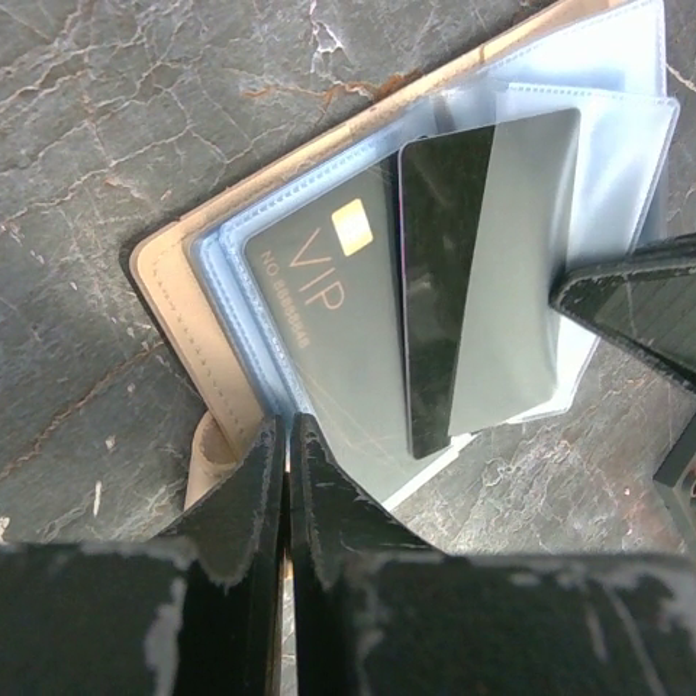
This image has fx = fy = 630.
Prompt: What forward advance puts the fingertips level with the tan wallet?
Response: approx. 1.5 cm

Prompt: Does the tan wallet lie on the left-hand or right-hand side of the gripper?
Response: left

